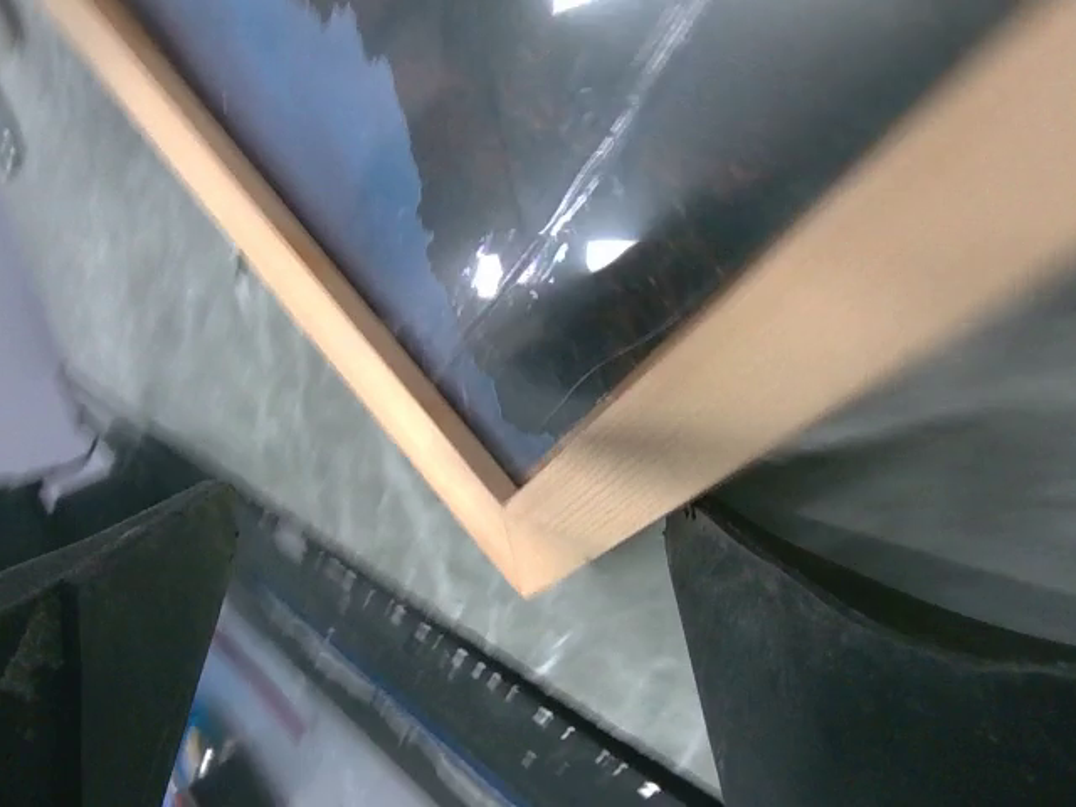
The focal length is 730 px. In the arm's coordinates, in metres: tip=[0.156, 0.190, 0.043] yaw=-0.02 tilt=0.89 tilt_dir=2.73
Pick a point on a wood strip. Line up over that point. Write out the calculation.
Wood strip: pixel (1021, 172)
Where the gripper would land: (549, 437)
Offset right in the picture ≈ 0.071 m
Offset up in the picture ≈ 0.075 m
Picture right, in the arm's axes = (cos(yaw), sin(yaw)) = (cos(-0.02), sin(-0.02)) = (1.000, -0.020)
Picture up, in the arm's axes = (-sin(yaw), cos(yaw)) = (0.020, 1.000)
Move = offset right × picture right + offset up × picture up = 0.071 × (1.000, -0.020) + 0.075 × (0.020, 1.000) = (0.072, 0.074) m
Goal = tip + move = (0.156, 0.190) + (0.072, 0.074) = (0.228, 0.264) m
Distance to move = √(0.072² + 0.074²) = 0.103 m
Already lined up (within 0.02 m)? 0.103 ≥ 0.02, so no
